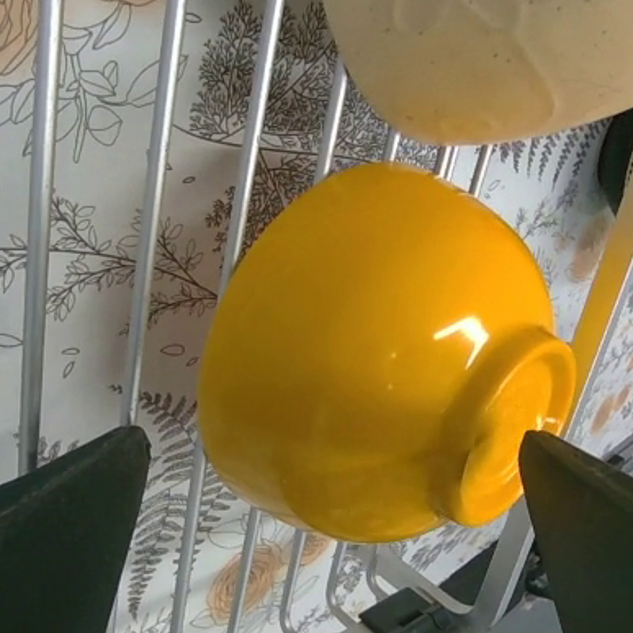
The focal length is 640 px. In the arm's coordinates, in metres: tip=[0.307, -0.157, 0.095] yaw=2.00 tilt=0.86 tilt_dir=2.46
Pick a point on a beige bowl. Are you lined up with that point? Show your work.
Beige bowl: pixel (468, 54)
Spot straight below the gripper: (331, 441)
Error right in the image ≈ 0.040 m
Error up in the image ≈ 0.080 m
Image right, in the arm's axes = (cos(yaw), sin(yaw)) = (cos(2.00), sin(2.00)) = (-0.416, 0.909)
Image up, in the arm's axes = (-sin(yaw), cos(yaw)) = (-0.909, -0.416)
Move = error right · image right + error up · image up = 0.040 · (-0.416, 0.909) + 0.080 · (-0.909, -0.416) = (-0.089, 0.003) m
Goal = tip + move = (0.307, -0.157) + (-0.089, 0.003) = (0.218, -0.154) m
Length of the move = √((-0.089)² + 0.003²) = 0.089 m
Lined up (within 0.02 m)? 0.089 ≥ 0.02, so no
